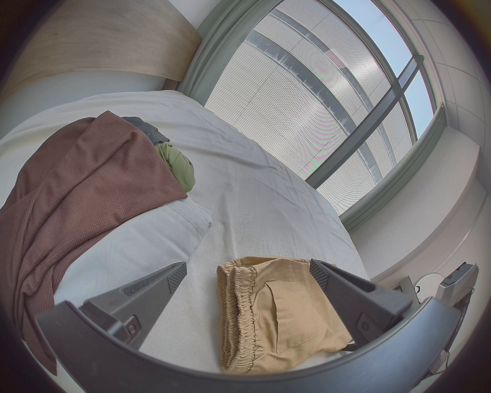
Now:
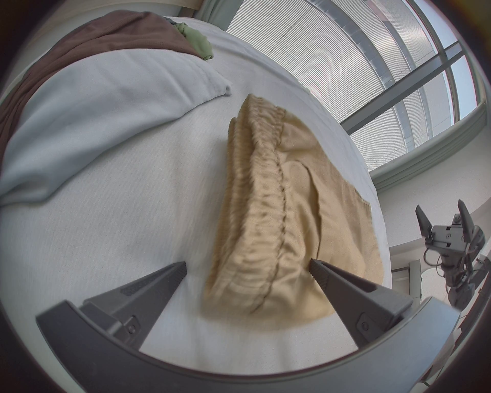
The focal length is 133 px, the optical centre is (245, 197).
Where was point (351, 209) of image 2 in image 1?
[313, 285]
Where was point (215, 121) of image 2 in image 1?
[205, 263]
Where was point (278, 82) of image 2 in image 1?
[249, 175]
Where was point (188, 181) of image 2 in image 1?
[198, 315]
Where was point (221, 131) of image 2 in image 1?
[209, 270]
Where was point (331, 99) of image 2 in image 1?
[296, 161]
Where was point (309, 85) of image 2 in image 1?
[277, 152]
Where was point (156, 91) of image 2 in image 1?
[165, 259]
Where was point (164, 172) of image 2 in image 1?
[184, 313]
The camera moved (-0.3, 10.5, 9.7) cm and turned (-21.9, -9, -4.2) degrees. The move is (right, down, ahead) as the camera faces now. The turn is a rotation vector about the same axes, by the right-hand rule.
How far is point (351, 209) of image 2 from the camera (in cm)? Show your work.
In image 1: (313, 285)
Lens distortion: too large to triangulate
Depth by eye ≈ 23.1 cm
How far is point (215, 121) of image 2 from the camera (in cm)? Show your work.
In image 1: (205, 263)
Lens distortion: too large to triangulate
Depth by eye ≈ 13.4 cm
